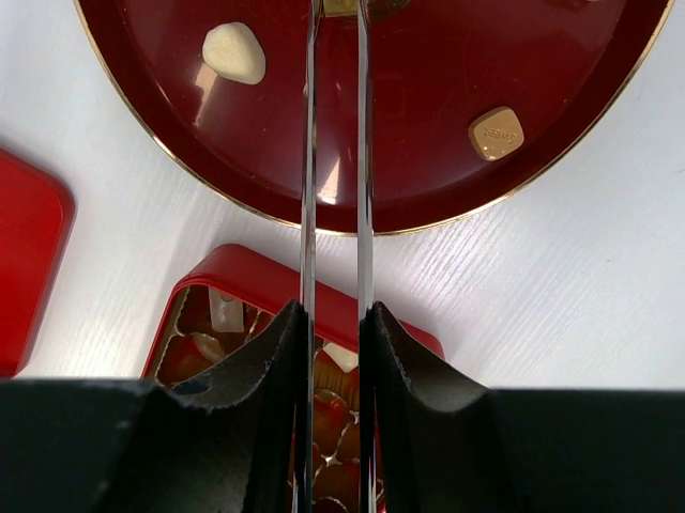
| the red lid @ (36, 205) horizontal offset from tool tip | left 205 millimetres |
| left or right the glossy red plate @ (455, 59) | right |
| fingertips to the glossy red plate @ (455, 59) along approach axis | 150 millimetres |
| the red lid @ (36, 205) distance to camera | 279 millimetres |
